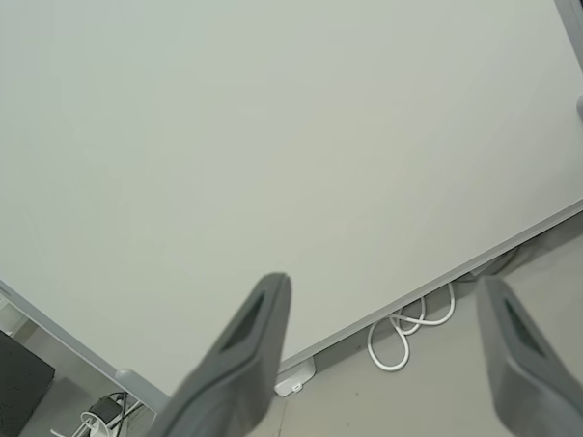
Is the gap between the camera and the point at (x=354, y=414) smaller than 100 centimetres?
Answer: Yes.
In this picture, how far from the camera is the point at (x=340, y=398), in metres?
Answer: 0.845
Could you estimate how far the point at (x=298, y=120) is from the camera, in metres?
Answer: 0.699
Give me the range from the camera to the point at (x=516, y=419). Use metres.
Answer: 0.073
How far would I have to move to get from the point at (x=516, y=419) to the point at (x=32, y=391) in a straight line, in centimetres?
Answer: 237.6
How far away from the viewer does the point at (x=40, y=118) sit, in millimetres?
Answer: 745
